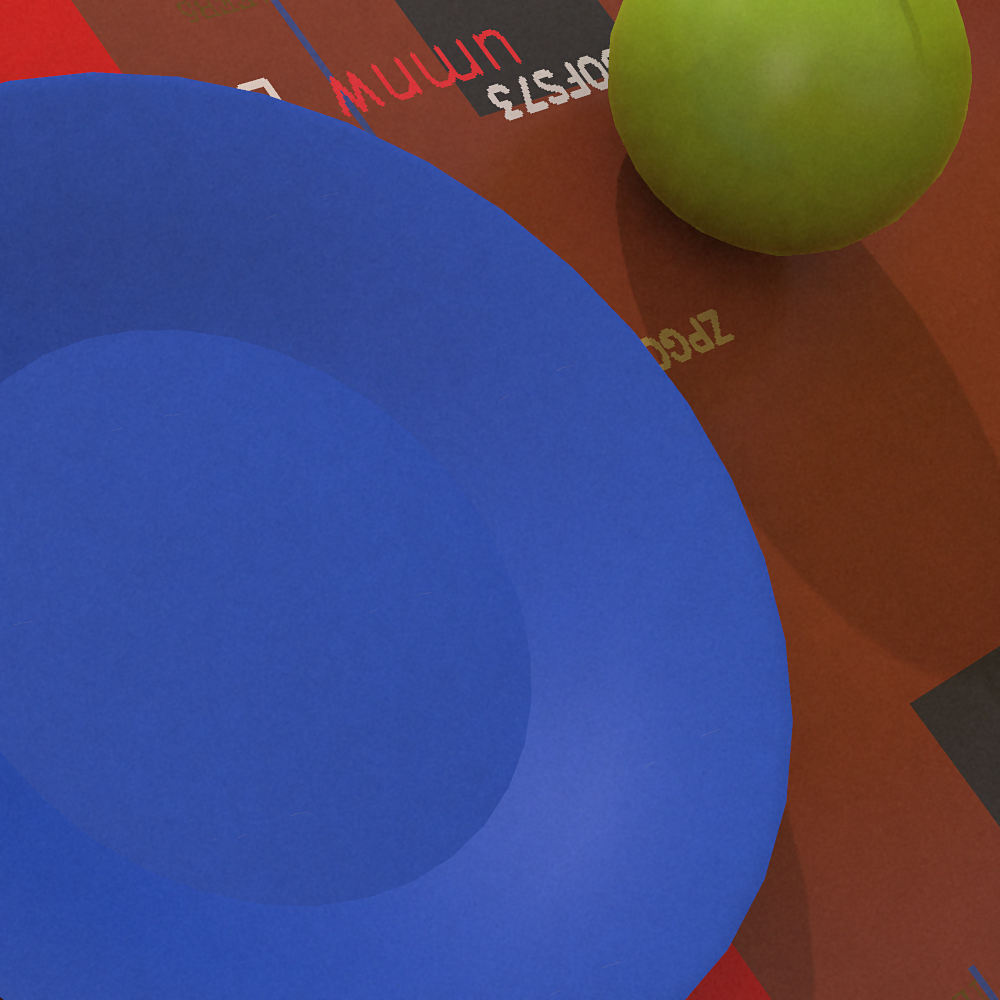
the surface at 943,192 z-depth: 603mm
measured depth of the surface at 528,888: 434mm
distance from the surface at 528,888 to the surface at 483,621: 53mm
